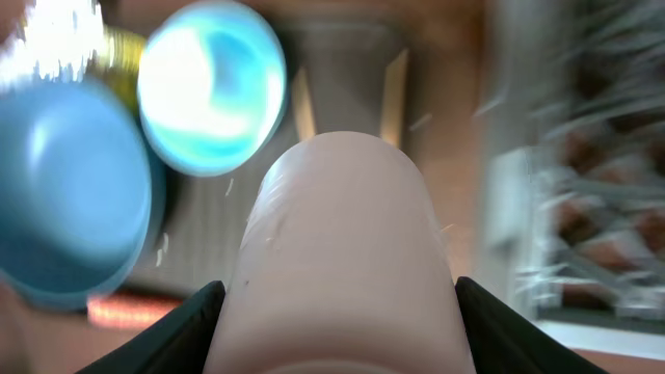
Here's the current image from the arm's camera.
Q1. How far does the spot at [367, 72] lie from the point of view of this shot? Give it in cm. Round it.
A1. 28

Q2. How far does the camera sit from the spot at [37, 159]? Give it in cm. Round it.
A2. 34

Q3. Please report the distance between the lens and the spot at [33, 78]. Give it in cm. Round it.
A3. 30

Q4. depth from camera for the spot at [135, 207]
Give it in cm. Round it.
A4. 33

Q5. What distance is the spot at [20, 115] from the camera at? Give it in cm. Round it.
A5. 32

